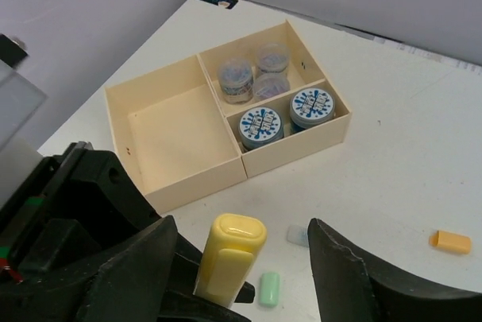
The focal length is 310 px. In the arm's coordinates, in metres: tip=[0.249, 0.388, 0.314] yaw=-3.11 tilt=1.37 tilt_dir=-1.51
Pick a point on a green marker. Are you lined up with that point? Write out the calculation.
Green marker: at (271, 280)
Where the gripper would land if lowered vertically: (280, 307)
Offset right in the picture ≈ -0.009 m
Offset up in the picture ≈ 0.031 m
Picture right, in the arm's axes = (cos(yaw), sin(yaw)) = (cos(-3.11), sin(-3.11)) = (-1.000, -0.032)
Picture up, in the arm's axes = (-sin(yaw), cos(yaw)) = (0.032, -1.000)
Move = offset right × picture right + offset up × picture up = -0.009 × (-1.000, -0.032) + 0.031 × (0.032, -1.000) = (0.010, -0.031) m
Target = tip + move = (0.249, 0.388) + (0.010, -0.031) = (0.259, 0.357) m
Distance to move = √(0.010² + (-0.031)²) = 0.033 m
Lined up (within 0.02 m)? 0.033 ≥ 0.02, so no
